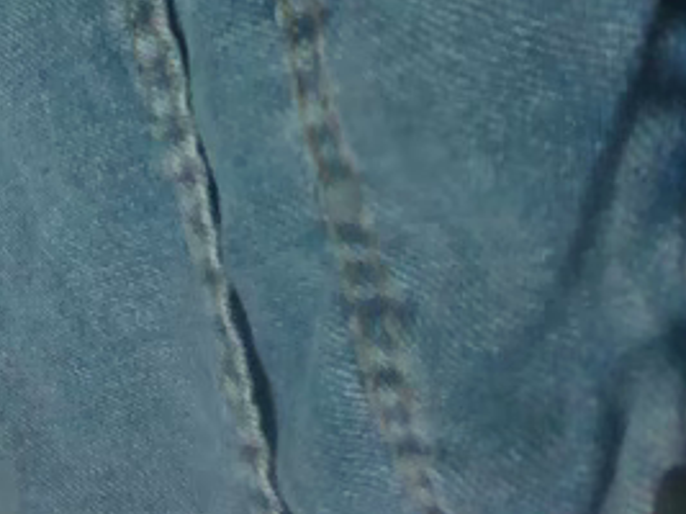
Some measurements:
Q1. How far off is point (x=173, y=19) from whoever took this picture?
A1. 203 millimeters

Q2. At what distance from the camera does point (x=127, y=294) appear?
A2. 236 millimeters

Q3. Point (x=127, y=294) from point (x=55, y=343), distance?
A3. 28 millimeters

Q4. What is the range offset of point (x=55, y=343) behind point (x=137, y=88)?
A4. 44 millimeters

Q5. Say the depth of point (x=435, y=253).
A5. 180 millimeters

Q6. What distance separates point (x=188, y=481) from the camera?
A6. 242 millimeters

Q7. Report the depth value at point (x=147, y=440).
A7. 247 millimeters

